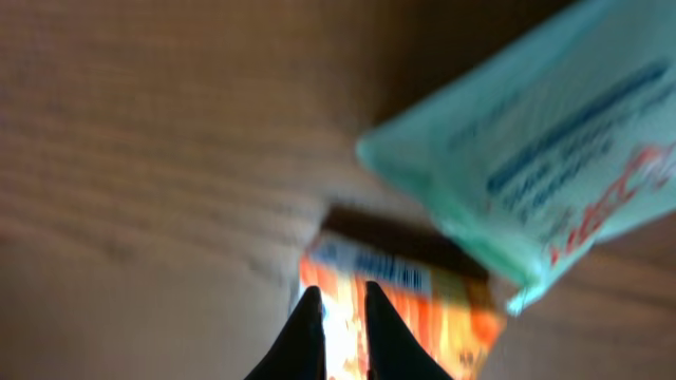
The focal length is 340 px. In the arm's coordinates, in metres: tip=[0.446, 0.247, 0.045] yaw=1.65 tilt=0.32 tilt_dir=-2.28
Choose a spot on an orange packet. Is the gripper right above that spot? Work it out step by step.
Orange packet: pixel (424, 285)
Going straight down, the gripper lands at: (355, 265)
Error right in the image ~ 0.025 m
Error up in the image ~ -0.003 m
Image right, in the arm's axes = (cos(yaw), sin(yaw)) = (cos(1.65), sin(1.65)) = (-0.079, 0.997)
Image up, in the arm's axes = (-sin(yaw), cos(yaw)) = (-0.997, -0.079)
Move = error right * image right + error up * image up = 0.025 * (-0.079, 0.997) + (-0.003) * (-0.997, -0.079) = (0.001, 0.025) m
Target = tip + move = (0.446, 0.247) + (0.001, 0.025) = (0.447, 0.272) m
Length of the move = sqrt(0.001**2 + 0.025**2) = 0.025 m
Lined up (within 0.02 m)? 0.025 >= 0.02, so no
